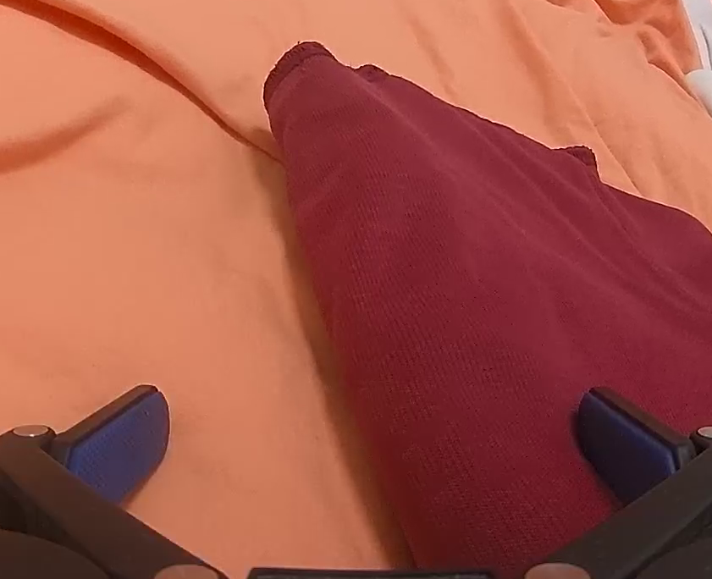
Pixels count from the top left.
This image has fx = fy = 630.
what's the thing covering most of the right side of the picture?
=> a piece of cloth, probably a garment
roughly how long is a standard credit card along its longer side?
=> about 8.5 cm
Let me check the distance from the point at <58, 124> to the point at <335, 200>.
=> 4 inches
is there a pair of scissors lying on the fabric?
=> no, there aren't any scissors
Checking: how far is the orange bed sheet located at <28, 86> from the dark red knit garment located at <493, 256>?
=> 7 inches
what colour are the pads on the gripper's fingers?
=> dark blue
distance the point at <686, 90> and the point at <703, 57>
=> 4 inches
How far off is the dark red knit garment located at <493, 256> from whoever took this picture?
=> 7 inches
